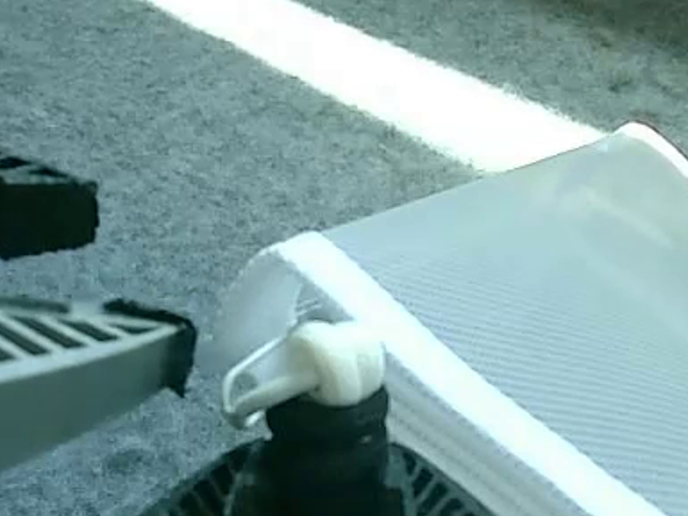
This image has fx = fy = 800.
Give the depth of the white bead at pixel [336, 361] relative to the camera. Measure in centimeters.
roughly 10.9 centimeters
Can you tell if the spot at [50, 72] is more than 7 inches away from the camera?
yep
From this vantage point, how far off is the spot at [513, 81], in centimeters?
roughly 37.2 centimeters
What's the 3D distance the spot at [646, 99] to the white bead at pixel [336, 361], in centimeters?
roughly 29.9 centimeters
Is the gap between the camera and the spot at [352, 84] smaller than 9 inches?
nope
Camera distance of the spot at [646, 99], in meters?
roughly 0.362 meters
